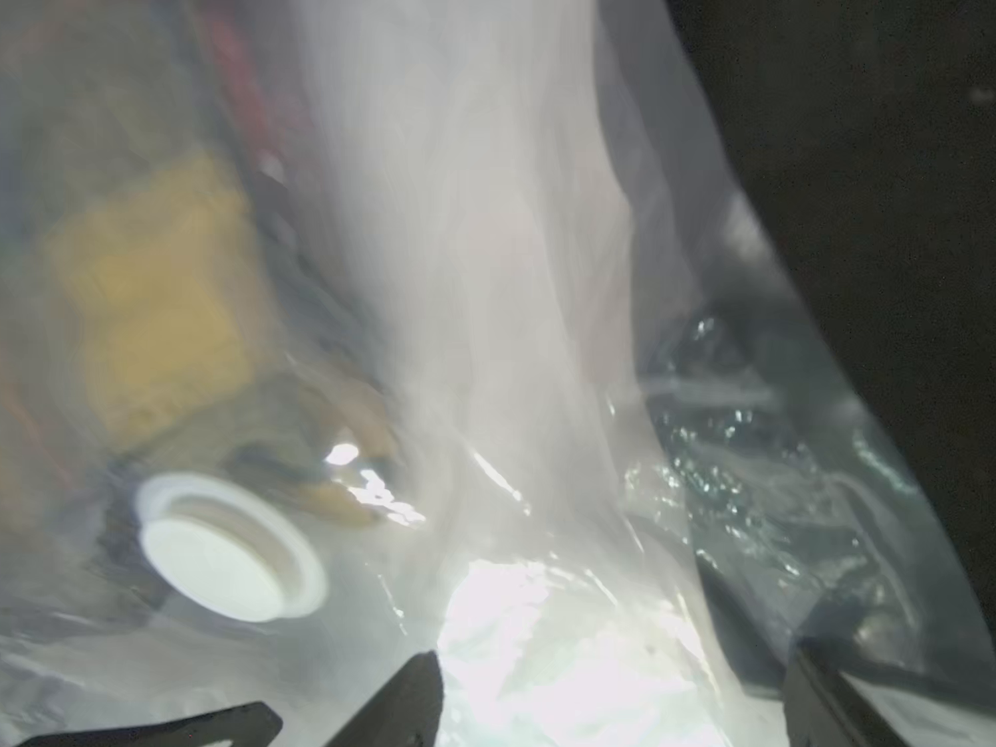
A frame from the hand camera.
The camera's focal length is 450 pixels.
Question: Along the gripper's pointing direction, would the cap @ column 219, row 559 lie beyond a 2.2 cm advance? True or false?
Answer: true

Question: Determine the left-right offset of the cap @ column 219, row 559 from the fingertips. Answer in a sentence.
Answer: For the fingers to line up with the cap @ column 219, row 559, the hand should shift 10.8 cm left.

